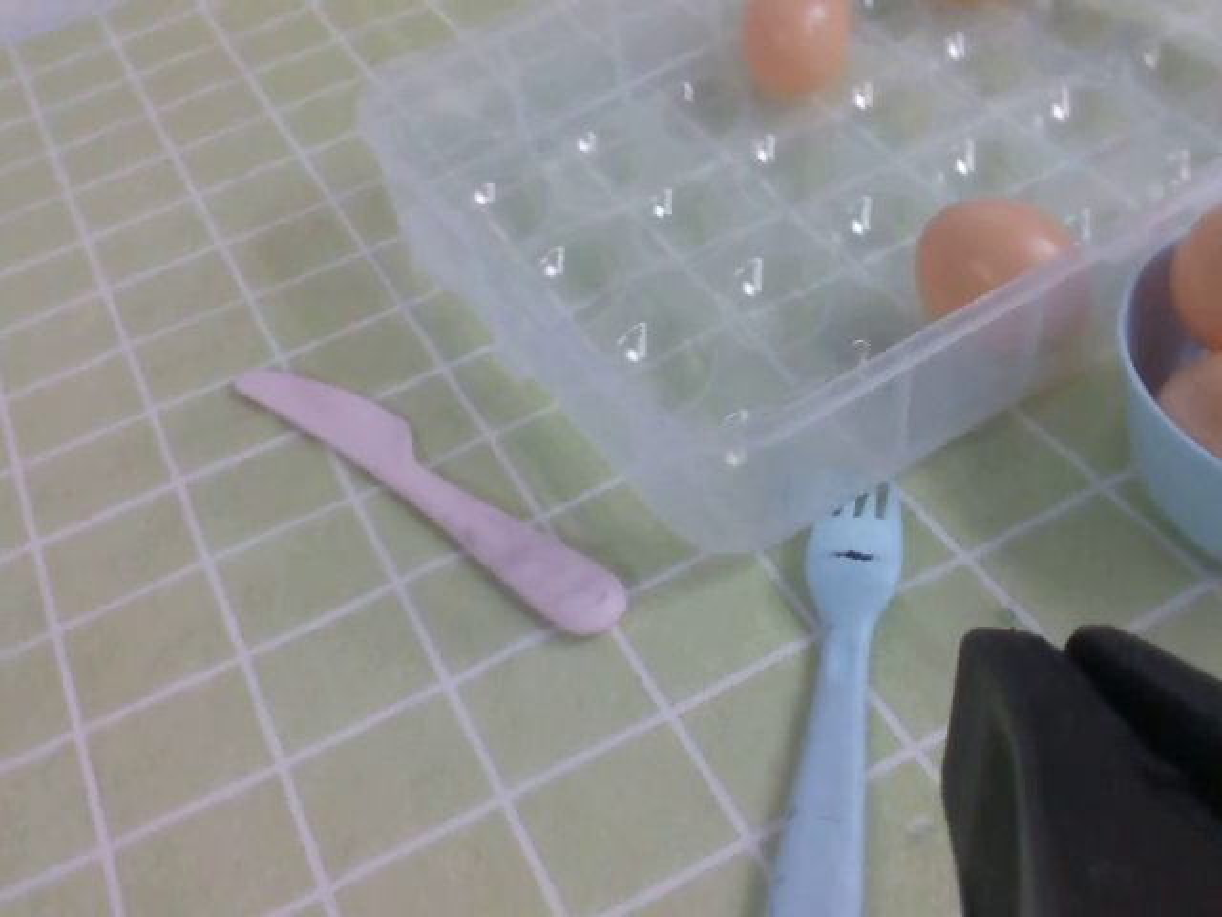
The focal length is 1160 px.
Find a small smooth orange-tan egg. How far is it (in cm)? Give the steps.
Pixel: (1194, 297)
Opposite edges: (1196, 224), (1196, 339)
Apparent size = 339 − 224 = 115 px
True size ≈ 3.2 cm
Distance = focal length × true size / apparent size = 1160 × 3.2 / 115 = 32.3 cm
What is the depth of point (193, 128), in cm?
53.6
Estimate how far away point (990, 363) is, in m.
0.323
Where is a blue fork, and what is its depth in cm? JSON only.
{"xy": [854, 549], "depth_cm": 31.8}
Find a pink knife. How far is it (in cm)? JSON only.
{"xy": [558, 581], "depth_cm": 33.0}
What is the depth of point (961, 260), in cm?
34.8
